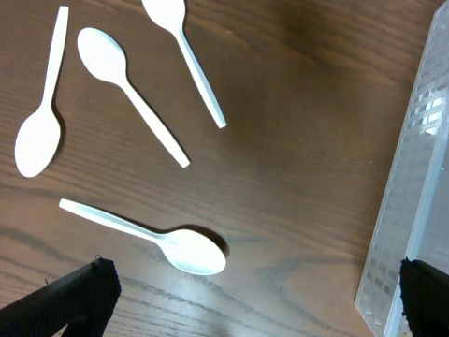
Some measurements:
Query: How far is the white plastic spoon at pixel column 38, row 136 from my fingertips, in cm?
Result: 28.3 cm
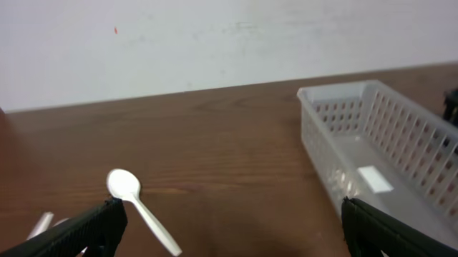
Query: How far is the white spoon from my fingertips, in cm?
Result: 27.8 cm
